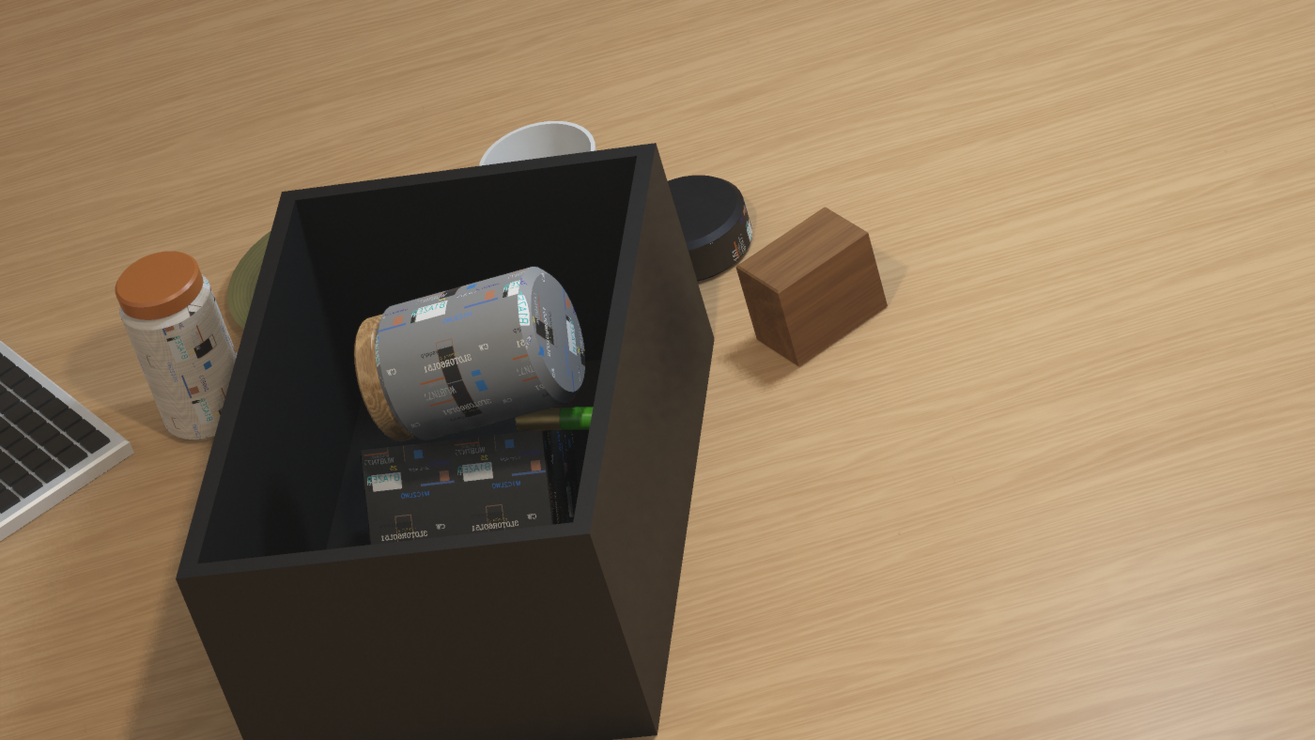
Q1. What is the depth value of point x=227, y=152, in metres?
A1. 3.23

Q2. Tell me the distance from the viewpoint to the jar located at x=177, y=340. Measure in metres.
A2. 2.91

Q3. What distance separates the battery located at x=555, y=419 from the camera, in metres?
A3. 2.71

Q4. At what distance from the camera does the block located at x=812, y=285 appear, in metres?
A4. 2.85

Q5. Give the 3D distance separating the block located at x=812, y=285 and the jar located at x=177, y=340. Measure in metres.
A5. 0.43

